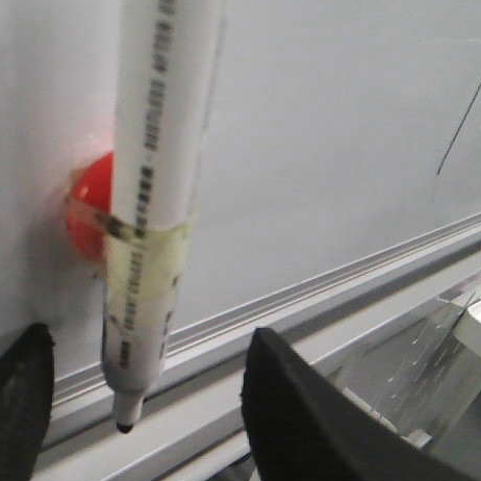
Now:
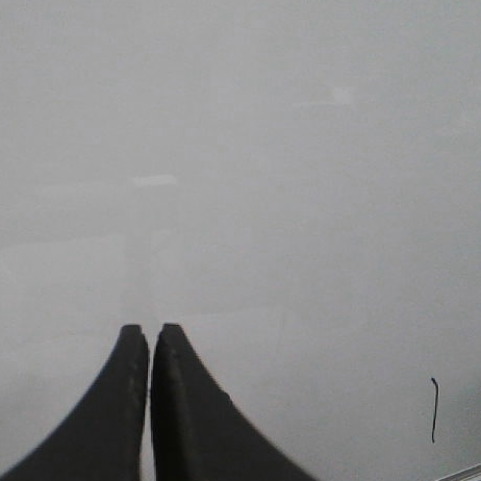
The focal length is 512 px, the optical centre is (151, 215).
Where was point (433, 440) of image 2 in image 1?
[439, 172]
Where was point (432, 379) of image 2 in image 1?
out of view
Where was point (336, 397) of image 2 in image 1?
[387, 18]
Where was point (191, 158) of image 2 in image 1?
out of view
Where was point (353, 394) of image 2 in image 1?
[408, 24]
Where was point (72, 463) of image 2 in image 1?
on the gripper
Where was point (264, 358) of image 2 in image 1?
out of view
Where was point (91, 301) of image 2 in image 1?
out of view
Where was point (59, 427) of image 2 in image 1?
on the gripper
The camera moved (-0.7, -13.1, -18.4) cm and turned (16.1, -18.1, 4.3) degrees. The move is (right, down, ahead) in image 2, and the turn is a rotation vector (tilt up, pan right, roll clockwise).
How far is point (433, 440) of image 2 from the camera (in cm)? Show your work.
In image 1: (439, 172)
Lens distortion: small
Corrected for the turn = (439, 172) rotated by (-16.1, 18.1, -4.3) degrees = (715, 291)
Shift in x = 715 − 433 = 282 px
Pixels from centre = 715 − 151 = 564 px
Depth = (focal length × move right − pixels from centre × move ahead) / shift = (512 × (-0.7) − 564 × (-18.4)) / 282 = (-358.4 − (-10377.6)) / 282 = 10019.2 / 282 = 35.5 cm
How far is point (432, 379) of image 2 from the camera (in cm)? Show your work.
In image 1: out of view, so can't triangulate
Depth by eye ≈ 33.9 cm
